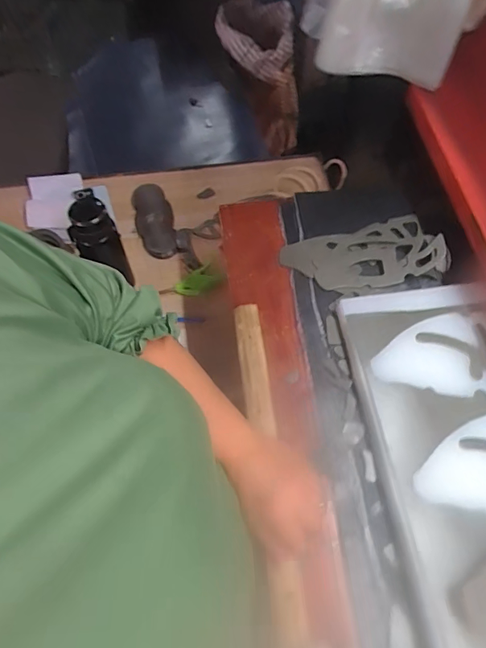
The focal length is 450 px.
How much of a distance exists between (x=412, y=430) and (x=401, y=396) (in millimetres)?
39

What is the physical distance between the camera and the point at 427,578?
0.44 metres

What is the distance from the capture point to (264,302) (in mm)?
614

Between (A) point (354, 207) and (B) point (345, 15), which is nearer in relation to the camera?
(B) point (345, 15)

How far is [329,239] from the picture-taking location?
662mm

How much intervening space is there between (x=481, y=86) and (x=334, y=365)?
35.3cm

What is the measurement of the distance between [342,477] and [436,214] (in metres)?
0.41

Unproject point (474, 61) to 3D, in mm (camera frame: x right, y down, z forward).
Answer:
(248, -282, 486)

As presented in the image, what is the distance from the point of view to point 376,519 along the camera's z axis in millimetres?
482

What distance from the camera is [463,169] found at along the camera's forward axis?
56.0cm

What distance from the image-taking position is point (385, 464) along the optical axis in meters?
0.49

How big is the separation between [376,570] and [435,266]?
0.38m

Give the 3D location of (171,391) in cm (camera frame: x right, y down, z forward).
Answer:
(-5.5, 5.2, 34.9)

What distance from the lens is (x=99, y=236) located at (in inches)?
30.97

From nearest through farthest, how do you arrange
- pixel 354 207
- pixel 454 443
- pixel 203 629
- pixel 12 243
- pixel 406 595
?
1. pixel 203 629
2. pixel 12 243
3. pixel 406 595
4. pixel 454 443
5. pixel 354 207

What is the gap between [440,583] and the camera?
436 millimetres

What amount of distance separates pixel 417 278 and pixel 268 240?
216 mm

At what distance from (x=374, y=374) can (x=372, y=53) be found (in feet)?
1.19

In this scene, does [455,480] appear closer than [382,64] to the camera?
Yes

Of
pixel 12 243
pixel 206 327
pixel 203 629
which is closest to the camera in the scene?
pixel 203 629

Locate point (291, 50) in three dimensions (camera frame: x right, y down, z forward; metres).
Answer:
(0.171, -0.961, 1.589)

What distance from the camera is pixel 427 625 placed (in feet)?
1.39

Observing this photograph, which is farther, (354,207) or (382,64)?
(354,207)
